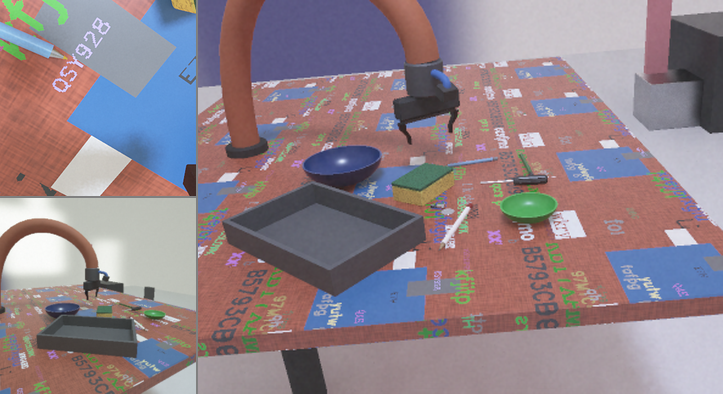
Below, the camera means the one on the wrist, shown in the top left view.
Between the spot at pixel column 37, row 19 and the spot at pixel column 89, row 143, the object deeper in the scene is the spot at pixel column 89, row 143.
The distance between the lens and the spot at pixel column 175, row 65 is 15.2 centimetres.
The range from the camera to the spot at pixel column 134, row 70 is 15.1 centimetres.
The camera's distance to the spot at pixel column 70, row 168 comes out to 17.1 centimetres.
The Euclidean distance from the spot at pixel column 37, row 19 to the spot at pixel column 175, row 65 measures 7.5 centimetres.
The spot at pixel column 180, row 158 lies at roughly 17.5 centimetres from the camera.
